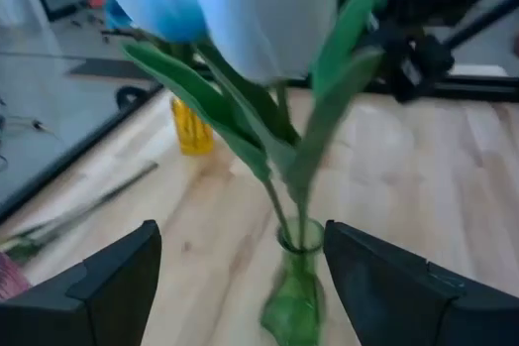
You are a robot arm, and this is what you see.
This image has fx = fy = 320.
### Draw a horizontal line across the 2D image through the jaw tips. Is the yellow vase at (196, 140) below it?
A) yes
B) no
B

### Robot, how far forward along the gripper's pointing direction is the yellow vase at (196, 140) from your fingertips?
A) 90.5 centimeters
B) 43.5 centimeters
B

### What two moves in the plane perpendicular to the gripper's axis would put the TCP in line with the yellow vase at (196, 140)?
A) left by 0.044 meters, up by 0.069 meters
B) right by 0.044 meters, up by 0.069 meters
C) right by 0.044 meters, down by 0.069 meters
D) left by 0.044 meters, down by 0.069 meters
D

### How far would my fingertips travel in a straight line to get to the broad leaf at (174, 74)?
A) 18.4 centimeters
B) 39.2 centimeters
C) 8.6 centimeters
C

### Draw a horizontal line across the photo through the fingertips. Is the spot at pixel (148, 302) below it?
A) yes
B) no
A

